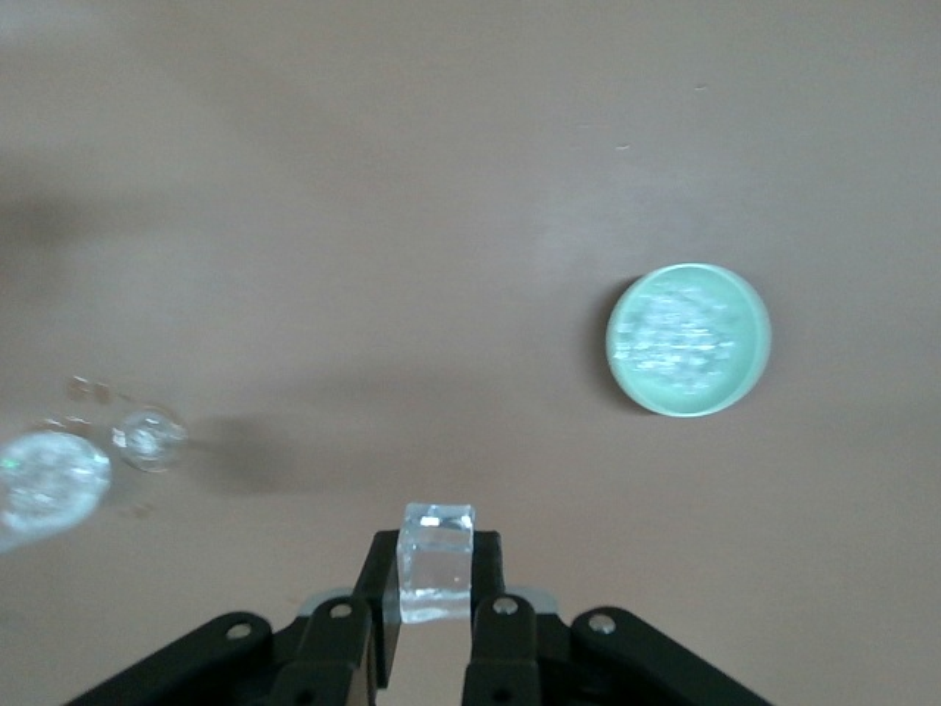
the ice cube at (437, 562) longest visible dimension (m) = 0.029
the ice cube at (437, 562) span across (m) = 0.019
